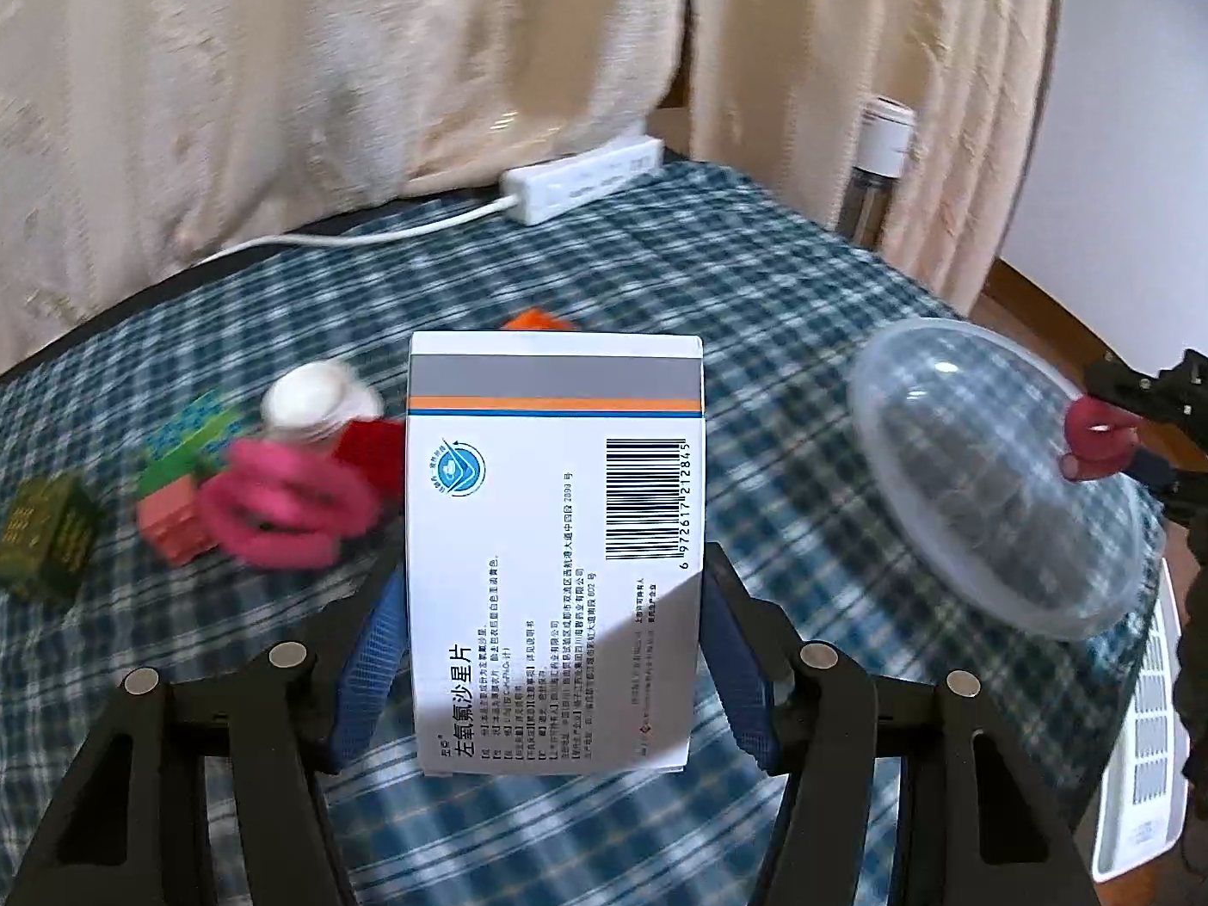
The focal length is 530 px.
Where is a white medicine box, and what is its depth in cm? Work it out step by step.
Location: (553, 542)
Opposite edges: (406, 553), (702, 556)
Span in pixels = √((702 - 406)² + (556 - 553)²) = 296 px
Actual span ≈ 6.1 cm
Depth = focal length · actual span / span in pixels = 530 · 6.1 / 296 = 10.9 cm
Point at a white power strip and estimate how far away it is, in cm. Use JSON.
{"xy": [583, 181], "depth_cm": 43.8}
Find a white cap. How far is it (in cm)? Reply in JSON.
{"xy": [316, 399], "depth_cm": 25.0}
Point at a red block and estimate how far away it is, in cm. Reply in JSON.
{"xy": [369, 448], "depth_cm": 22.6}
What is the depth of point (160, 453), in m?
0.232
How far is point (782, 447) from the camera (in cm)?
25.0
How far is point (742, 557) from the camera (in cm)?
20.8
